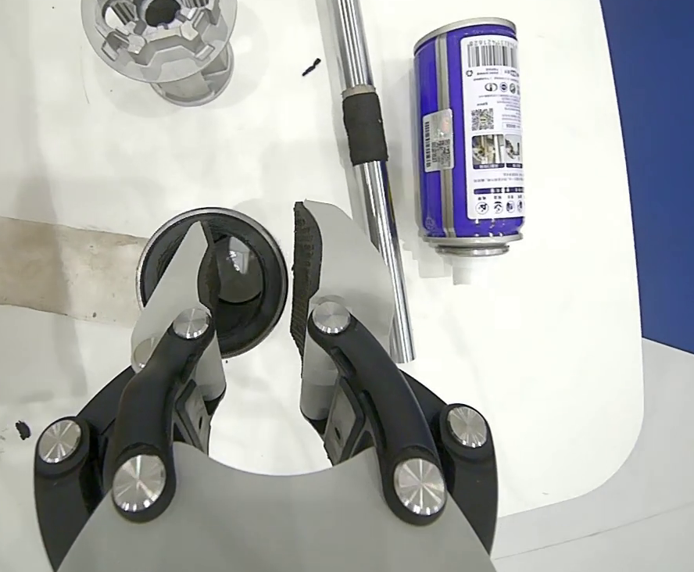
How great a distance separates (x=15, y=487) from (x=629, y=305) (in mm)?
351

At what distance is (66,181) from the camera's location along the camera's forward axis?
168 millimetres

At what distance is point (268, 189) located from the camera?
7.30 inches

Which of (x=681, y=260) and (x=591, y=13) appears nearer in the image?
(x=591, y=13)

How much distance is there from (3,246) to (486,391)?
26.5 cm

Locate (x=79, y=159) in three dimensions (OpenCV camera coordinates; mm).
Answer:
(-137, -61, 167)

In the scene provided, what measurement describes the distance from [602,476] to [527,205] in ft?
0.544

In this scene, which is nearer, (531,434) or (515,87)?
(515,87)

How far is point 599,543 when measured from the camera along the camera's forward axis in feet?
3.476

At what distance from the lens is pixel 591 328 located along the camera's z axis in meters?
0.227

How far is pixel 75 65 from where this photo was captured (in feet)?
0.520

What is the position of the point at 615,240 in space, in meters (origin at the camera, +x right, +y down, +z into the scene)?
(0.147, -0.024, 0.221)

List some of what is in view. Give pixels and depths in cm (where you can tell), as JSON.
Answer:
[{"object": "black ring", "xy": [160, 262]}, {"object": "cast metal hub", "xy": [157, 16]}, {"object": "black band", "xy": [365, 128]}, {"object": "blue spray can", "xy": [475, 130], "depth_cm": 15.2}]

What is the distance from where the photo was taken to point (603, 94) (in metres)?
0.205

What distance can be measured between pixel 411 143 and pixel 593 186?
106mm

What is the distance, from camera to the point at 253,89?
17.5 centimetres

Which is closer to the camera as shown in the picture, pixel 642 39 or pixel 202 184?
pixel 202 184

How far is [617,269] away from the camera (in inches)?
8.82
